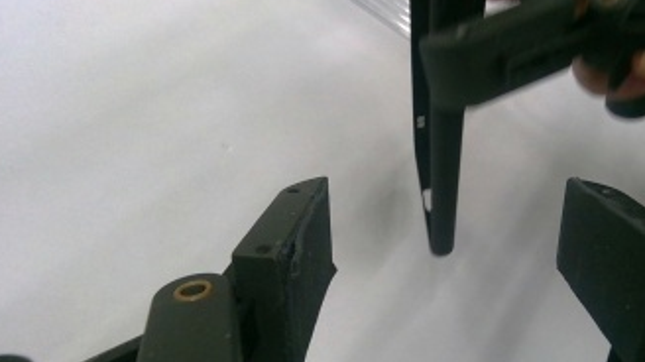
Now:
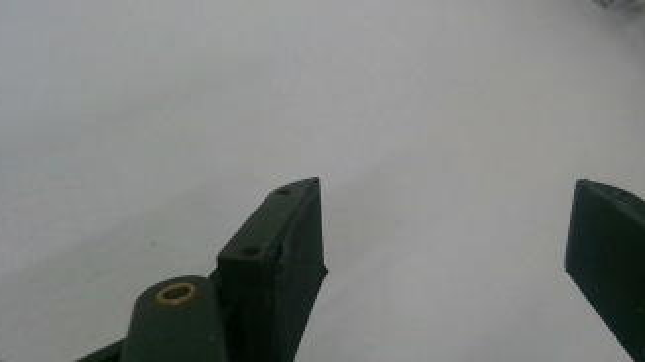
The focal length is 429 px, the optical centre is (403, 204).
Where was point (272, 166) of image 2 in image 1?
out of view
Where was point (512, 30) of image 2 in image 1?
[367, 141]
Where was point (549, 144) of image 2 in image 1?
[415, 269]
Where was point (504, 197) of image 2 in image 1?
[368, 354]
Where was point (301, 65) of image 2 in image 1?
[127, 274]
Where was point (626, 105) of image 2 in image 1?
[497, 188]
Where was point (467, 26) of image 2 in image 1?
[315, 154]
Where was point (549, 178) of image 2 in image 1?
[417, 311]
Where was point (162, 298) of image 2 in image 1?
on the gripper
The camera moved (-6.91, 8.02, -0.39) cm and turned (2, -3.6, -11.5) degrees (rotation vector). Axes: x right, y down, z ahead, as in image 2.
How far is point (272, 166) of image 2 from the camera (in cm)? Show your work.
Match in image 1: out of view, so can't triangulate
Depth ≈ 17.4 cm
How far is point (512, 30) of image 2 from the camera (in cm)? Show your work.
Match in image 1: (367, 141)
Lens distortion: small
Corrected for the turn = (367, 141) rotated by (-2, 3.6, 11.5) degrees = (406, 153)
Parallax in y = 153 − 30 = 123 px
Pixels from centre = 153 − 204 = -51 px
Depth = (focal length × move down − pixels from centre × move ahead) / parallax = (429 × 8.02 − (-51) × (-0.39)) / 123 = (3440.58 − 19.89) / 123 = 3420.69 / 123 = 27.8 cm
